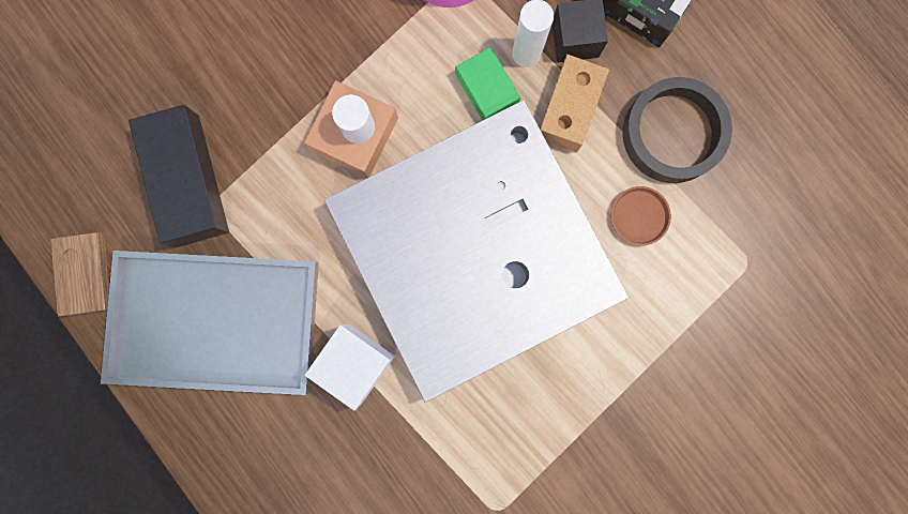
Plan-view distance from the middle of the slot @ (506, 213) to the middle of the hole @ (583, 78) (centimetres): 15 centimetres
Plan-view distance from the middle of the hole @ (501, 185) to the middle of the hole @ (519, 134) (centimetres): 5 centimetres
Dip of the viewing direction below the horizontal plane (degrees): 85 deg
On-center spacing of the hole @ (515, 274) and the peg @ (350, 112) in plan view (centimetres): 20 centimetres
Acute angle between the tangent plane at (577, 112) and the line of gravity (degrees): 90 deg
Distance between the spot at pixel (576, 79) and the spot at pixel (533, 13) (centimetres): 9 centimetres
